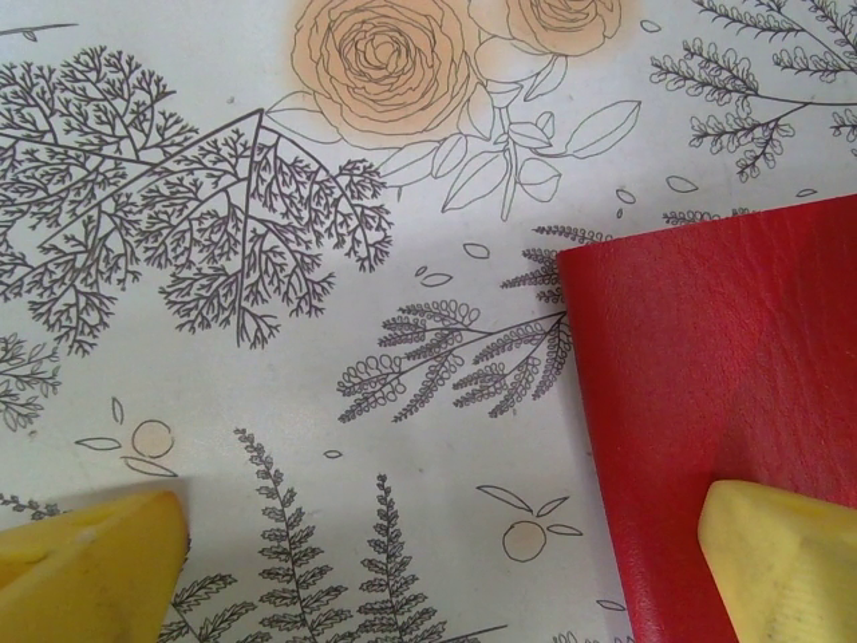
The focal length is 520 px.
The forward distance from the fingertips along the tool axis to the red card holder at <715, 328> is 1.5 cm.
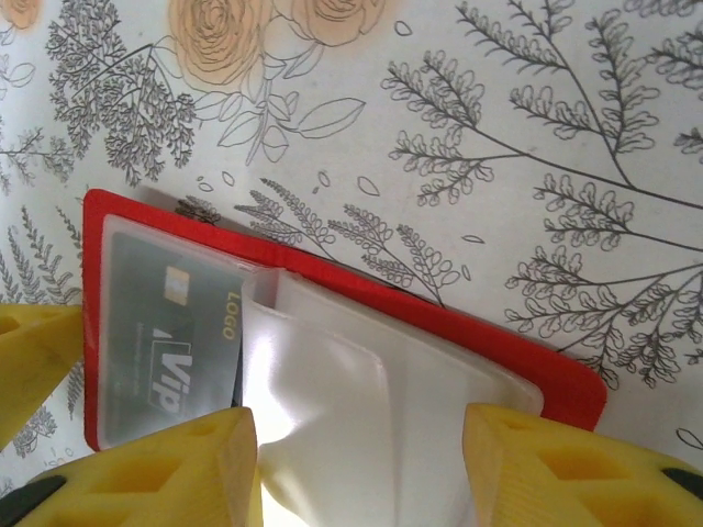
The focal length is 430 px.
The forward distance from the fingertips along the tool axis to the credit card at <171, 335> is 4.5 cm.
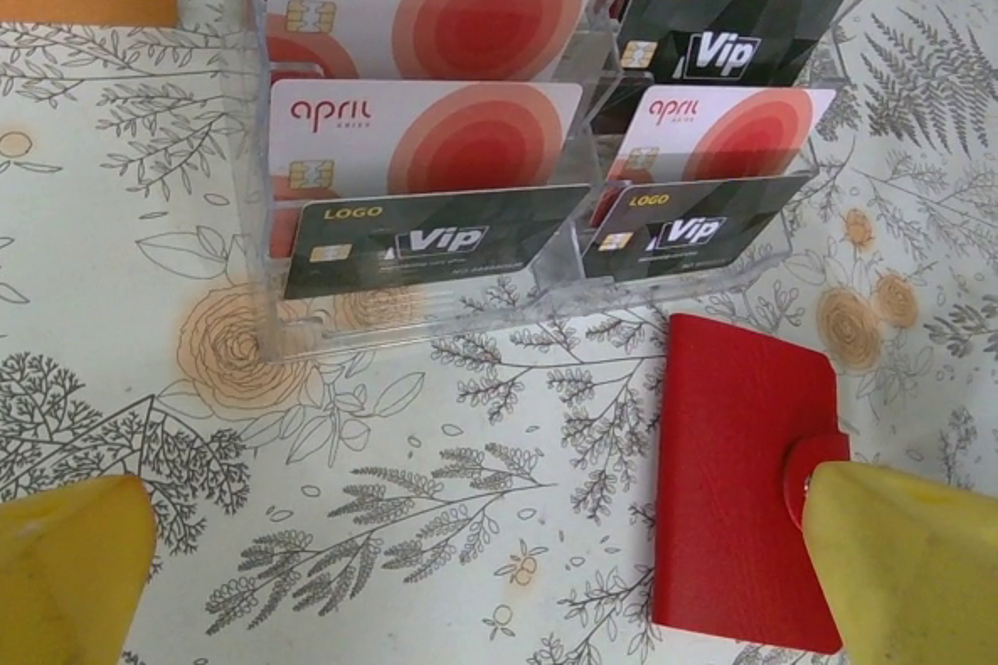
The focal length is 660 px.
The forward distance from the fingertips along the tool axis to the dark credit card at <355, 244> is 9.9 cm.
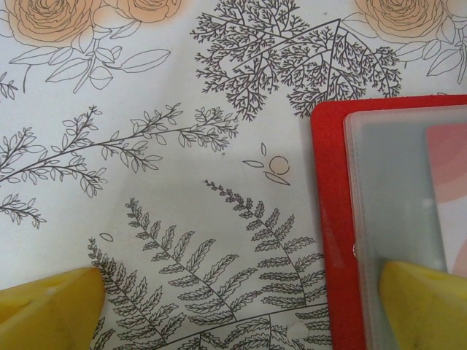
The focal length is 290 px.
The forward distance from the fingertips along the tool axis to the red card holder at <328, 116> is 3.6 cm.
